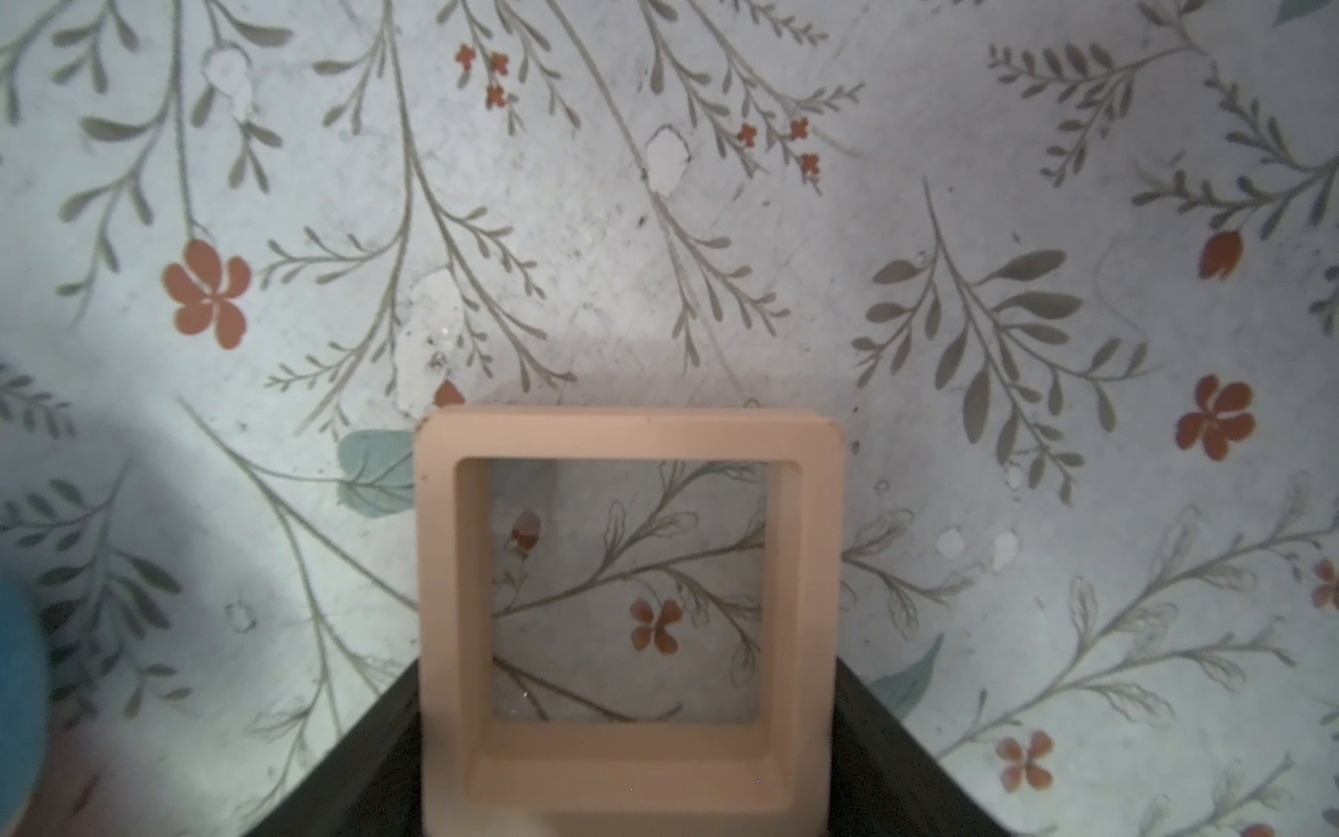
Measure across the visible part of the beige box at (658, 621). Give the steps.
True size ≈ 6.5 cm
Opposite edges: (420, 621), (837, 621)
Size in the image = 837 - 420 = 417 px
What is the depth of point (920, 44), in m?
0.090
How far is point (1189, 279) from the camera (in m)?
0.093
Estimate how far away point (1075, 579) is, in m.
0.097
